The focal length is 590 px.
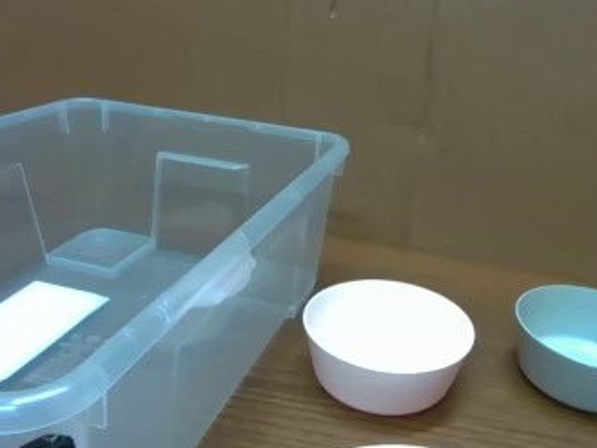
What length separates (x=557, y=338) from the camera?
464mm

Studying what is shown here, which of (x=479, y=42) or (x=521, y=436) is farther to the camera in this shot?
(x=479, y=42)

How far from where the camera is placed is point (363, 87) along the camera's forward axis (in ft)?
1.956

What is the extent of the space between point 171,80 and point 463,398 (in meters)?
0.465

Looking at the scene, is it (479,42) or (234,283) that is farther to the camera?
(479,42)

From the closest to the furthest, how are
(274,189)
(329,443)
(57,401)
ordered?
(57,401) → (329,443) → (274,189)

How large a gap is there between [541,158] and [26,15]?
59.3cm

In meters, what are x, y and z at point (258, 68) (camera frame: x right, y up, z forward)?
(-0.040, 0.162, 0.630)

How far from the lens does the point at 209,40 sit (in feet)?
2.098

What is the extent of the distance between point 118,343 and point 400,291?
11.09 inches

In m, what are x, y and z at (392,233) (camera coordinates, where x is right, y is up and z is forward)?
(0.104, -0.010, 0.638)

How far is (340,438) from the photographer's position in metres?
0.363

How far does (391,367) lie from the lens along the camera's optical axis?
0.433 meters

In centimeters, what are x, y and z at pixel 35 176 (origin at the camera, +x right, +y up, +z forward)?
(-22.3, 4.0, 52.8)

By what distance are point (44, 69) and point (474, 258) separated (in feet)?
1.786

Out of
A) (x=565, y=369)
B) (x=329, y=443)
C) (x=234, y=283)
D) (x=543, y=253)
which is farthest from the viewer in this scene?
(x=543, y=253)

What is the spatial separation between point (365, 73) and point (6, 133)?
0.324m

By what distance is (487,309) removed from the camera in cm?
52.3

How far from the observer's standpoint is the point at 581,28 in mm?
506

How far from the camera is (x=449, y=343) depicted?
16.69 inches

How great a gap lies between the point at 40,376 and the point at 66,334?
49 millimetres

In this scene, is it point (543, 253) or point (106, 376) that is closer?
point (106, 376)

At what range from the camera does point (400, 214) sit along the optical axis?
62.8 centimetres
